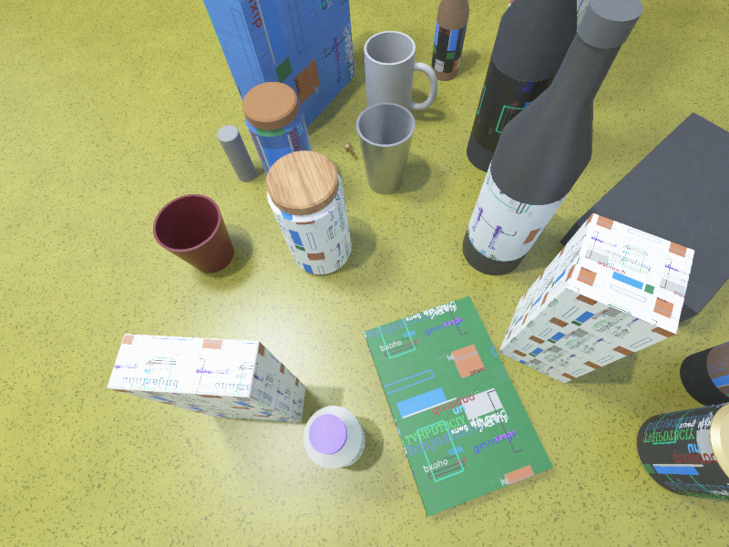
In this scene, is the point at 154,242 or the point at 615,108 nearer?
the point at 154,242

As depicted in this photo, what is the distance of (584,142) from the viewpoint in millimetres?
311

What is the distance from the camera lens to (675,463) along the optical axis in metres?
0.350

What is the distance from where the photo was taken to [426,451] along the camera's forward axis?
40.0 centimetres

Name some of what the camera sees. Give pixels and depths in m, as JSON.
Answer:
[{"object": "mug", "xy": [395, 75], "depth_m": 0.517}, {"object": "box", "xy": [209, 376], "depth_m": 0.269}, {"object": "bottle", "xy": [546, 145], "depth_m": 0.310}]

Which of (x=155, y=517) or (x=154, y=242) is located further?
(x=154, y=242)

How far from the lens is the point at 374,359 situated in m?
0.442

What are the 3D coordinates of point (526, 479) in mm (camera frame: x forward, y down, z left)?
(399, 205, -161)

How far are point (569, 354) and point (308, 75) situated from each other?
1.558 feet

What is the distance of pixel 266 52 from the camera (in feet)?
1.527

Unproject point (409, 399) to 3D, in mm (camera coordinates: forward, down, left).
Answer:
(421, 133, -47)

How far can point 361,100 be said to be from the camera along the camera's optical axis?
0.632 metres

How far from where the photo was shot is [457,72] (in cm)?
64.5

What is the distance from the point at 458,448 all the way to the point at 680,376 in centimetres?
25.9

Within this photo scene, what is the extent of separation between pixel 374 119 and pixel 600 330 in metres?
0.346

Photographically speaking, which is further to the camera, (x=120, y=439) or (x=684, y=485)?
(x=120, y=439)

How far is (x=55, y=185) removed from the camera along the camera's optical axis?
58.6 centimetres

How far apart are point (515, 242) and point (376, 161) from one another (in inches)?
7.40
